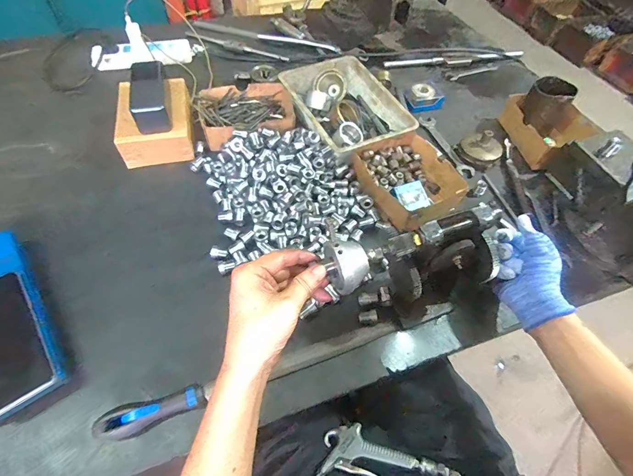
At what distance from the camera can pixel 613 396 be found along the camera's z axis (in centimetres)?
37.0

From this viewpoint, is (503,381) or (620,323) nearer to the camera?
(503,381)

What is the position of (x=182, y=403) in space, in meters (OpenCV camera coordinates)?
(-0.153, 0.187, 0.396)

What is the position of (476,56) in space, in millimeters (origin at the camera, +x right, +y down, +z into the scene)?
(408, -461, 889)

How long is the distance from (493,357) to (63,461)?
3.547ft

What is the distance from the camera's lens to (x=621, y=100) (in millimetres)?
2006

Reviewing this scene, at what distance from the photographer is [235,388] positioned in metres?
0.279

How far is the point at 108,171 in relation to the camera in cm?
60.4

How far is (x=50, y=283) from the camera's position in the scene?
49.4 centimetres

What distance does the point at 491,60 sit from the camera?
35.15 inches

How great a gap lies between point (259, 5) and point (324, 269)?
7.012 ft

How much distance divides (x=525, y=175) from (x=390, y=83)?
33.8 cm

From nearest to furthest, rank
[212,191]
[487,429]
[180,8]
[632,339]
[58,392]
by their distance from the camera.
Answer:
[58,392], [487,429], [212,191], [632,339], [180,8]

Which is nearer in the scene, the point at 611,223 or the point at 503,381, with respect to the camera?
the point at 611,223

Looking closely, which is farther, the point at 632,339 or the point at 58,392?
the point at 632,339

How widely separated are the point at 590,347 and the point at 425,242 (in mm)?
232

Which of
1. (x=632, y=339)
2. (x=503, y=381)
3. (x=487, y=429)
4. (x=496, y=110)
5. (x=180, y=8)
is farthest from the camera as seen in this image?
(x=180, y=8)

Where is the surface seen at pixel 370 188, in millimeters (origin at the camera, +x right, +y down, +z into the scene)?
(90, -82, 581)

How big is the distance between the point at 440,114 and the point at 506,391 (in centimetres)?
83.7

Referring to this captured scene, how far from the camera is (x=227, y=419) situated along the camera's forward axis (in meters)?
0.271

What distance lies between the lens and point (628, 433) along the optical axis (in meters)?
0.359

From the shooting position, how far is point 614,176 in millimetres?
513

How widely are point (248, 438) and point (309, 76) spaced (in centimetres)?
67.9
